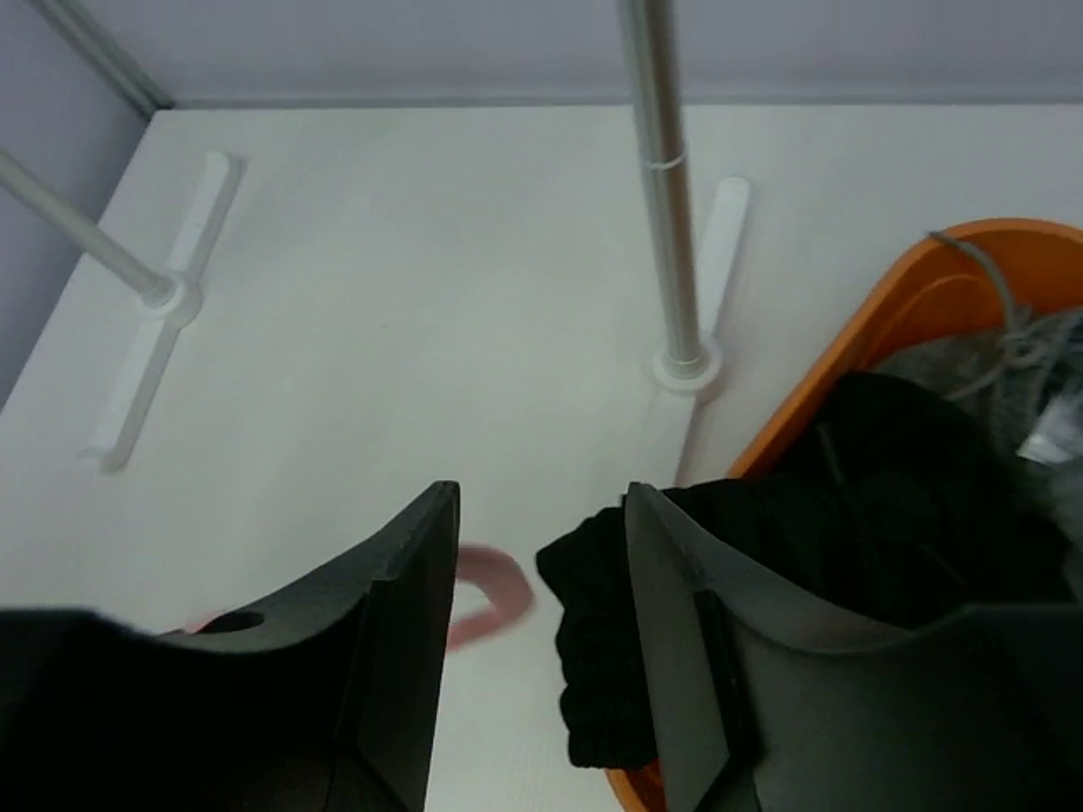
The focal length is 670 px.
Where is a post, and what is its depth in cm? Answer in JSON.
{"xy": [674, 215], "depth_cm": 34.7}
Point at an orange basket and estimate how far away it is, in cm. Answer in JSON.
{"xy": [934, 295], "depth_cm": 40.7}
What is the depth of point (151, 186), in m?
0.764
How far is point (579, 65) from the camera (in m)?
0.665
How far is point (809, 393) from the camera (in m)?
0.351
